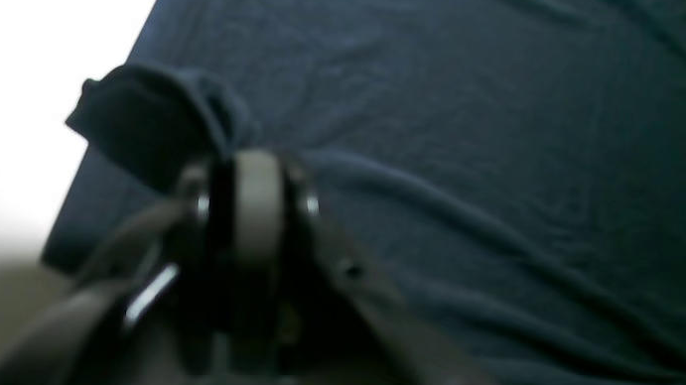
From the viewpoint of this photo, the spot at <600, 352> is 34 cm away.
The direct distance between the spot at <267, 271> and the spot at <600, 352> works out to 30 cm.
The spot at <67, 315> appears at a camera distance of 7 cm.
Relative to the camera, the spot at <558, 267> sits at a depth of 33 cm.
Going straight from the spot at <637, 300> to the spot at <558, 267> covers 8 cm.
